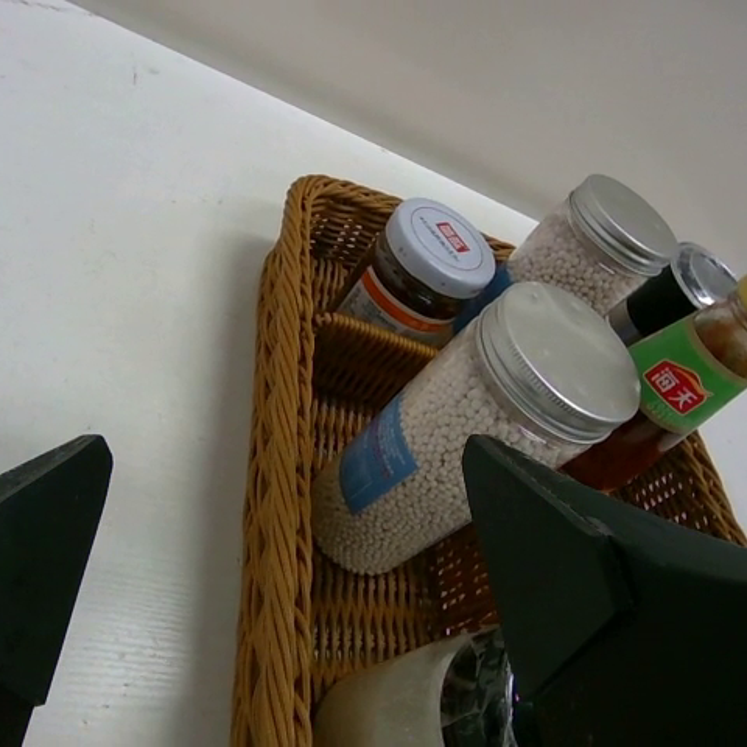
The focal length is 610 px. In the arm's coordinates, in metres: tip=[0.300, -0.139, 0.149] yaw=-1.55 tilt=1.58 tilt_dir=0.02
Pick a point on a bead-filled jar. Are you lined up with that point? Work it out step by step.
Bead-filled jar: at (537, 377)
Going straight down, the gripper lands at: (140, 618)
Error right in the picture ~ 0.074 m
Error up in the picture ~ 0.034 m
Picture right, in the arm's axes = (cos(yaw), sin(yaw)) = (cos(-1.55), sin(-1.55)) = (0.021, -1.000)
Picture up, in the arm's axes = (-sin(yaw), cos(yaw)) = (1.000, 0.021)
Move = error right * picture right + error up * picture up = 0.074 * (0.021, -1.000) + 0.034 * (1.000, 0.021) = (0.036, -0.073) m
New position = tip + move = (0.300, -0.139) + (0.036, -0.073) = (0.336, -0.212) m
Distance to move = sqrt(0.036**2 + (-0.073)**2) = 0.081 m
Lined up (within 0.02 m)? 0.081 >= 0.02, so no
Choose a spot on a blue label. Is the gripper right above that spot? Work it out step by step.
Blue label: at (378, 459)
Going straight down, the gripper lands at: (140, 618)
Error right in the picture ~ 0.066 m
Error up in the picture ~ 0.048 m
Picture right, in the arm's axes = (cos(yaw), sin(yaw)) = (cos(-1.55), sin(-1.55)) = (0.021, -1.000)
Picture up, in the arm's axes = (-sin(yaw), cos(yaw)) = (1.000, 0.021)
Move = error right * picture right + error up * picture up = 0.066 * (0.021, -1.000) + 0.048 * (1.000, 0.021) = (0.049, -0.065) m
New position = tip + move = (0.300, -0.139) + (0.049, -0.065) = (0.349, -0.204) m
Distance to move = sqrt(0.049**2 + (-0.065)**2) = 0.081 m
Lined up (within 0.02 m)? 0.081 >= 0.02, so no
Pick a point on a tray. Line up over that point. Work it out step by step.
Tray: at (305, 419)
Going straight down, the gripper lands at: (140, 618)
Error right in the picture ~ 0.042 m
Error up in the picture ~ 0.071 m
Picture right, in the arm's axes = (cos(yaw), sin(yaw)) = (cos(-1.55), sin(-1.55)) = (0.021, -1.000)
Picture up, in the arm's axes = (-sin(yaw), cos(yaw)) = (1.000, 0.021)
Move = error right * picture right + error up * picture up = 0.042 * (0.021, -1.000) + 0.071 * (1.000, 0.021) = (0.072, -0.041) m
New position = tip + move = (0.300, -0.139) + (0.072, -0.041) = (0.372, -0.180) m
Distance to move = sqrt(0.072**2 + (-0.041)**2) = 0.083 m
Lined up already (within 0.02 m)? 0.083 >= 0.02, so no
